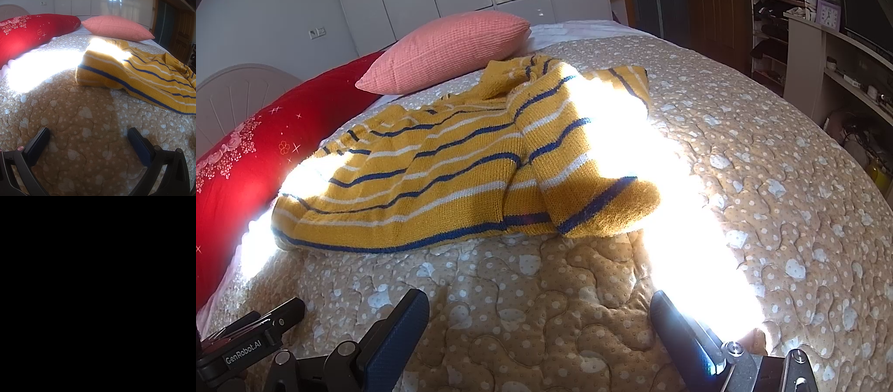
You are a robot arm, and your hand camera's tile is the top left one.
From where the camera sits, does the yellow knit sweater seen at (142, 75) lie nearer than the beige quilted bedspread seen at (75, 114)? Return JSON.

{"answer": false}

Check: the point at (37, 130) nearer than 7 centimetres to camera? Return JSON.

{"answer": false}

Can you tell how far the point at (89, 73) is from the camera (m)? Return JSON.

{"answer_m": 0.127}

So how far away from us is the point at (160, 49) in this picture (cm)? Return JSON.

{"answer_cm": 48.2}

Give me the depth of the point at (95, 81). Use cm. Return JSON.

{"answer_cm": 13.6}

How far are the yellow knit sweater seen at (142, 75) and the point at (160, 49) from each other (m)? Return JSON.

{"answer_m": 0.561}

